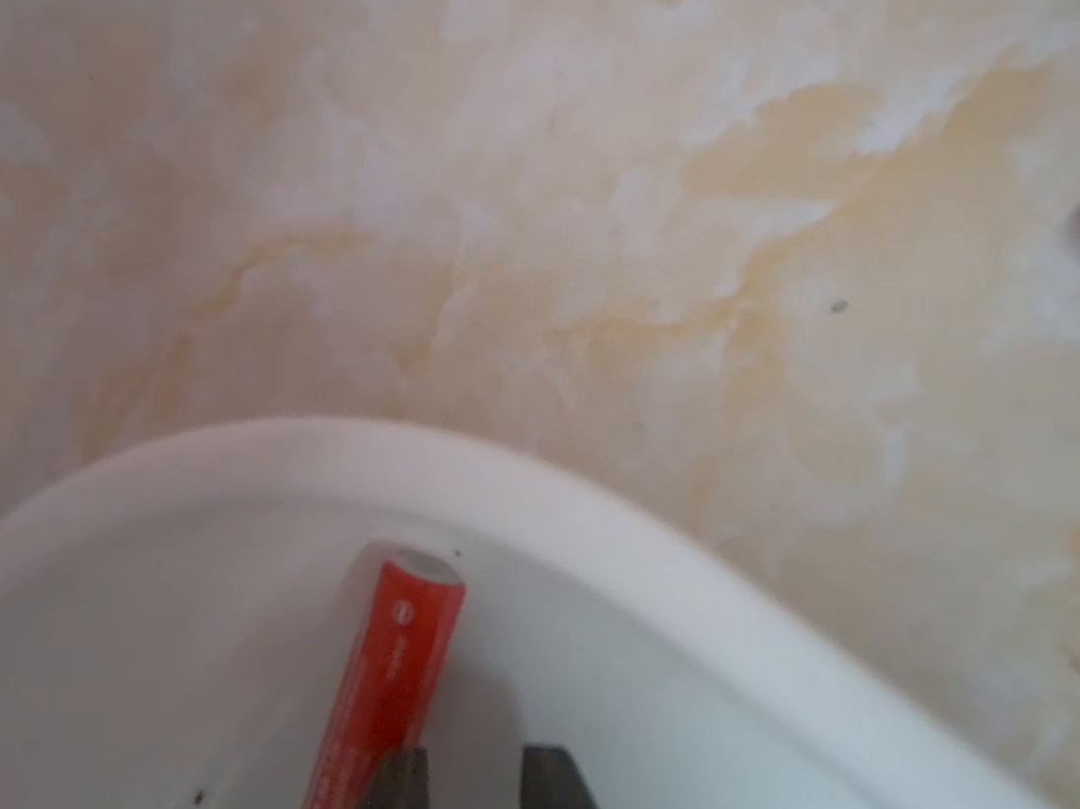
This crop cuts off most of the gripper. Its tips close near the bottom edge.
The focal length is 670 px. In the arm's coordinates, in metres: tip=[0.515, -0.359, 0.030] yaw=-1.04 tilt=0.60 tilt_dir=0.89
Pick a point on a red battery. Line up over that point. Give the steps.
Red battery: pixel (394, 668)
Going straight down, the gripper lands at: (488, 743)
Gap right in the picture ≈ -0.013 m
Gap up in the picture ≈ 0.013 m
Picture right, in the arm's axes = (cos(yaw), sin(yaw)) = (cos(-1.04), sin(-1.04)) = (0.506, -0.862)
Picture up, in the arm's axes = (-sin(yaw), cos(yaw)) = (0.862, 0.506)
Move = gap right × picture right + gap up × picture up = -0.013 × (0.506, -0.862) + 0.013 × (0.862, 0.506) = (0.005, 0.018) m
Target = tip + move = (0.515, -0.359) + (0.005, 0.018) = (0.520, -0.341) m
Length of the move = √(0.005² + 0.018²) = 0.019 m
Lined up to begin with (within 0.02 m)? 0.019 < 0.02, so yes
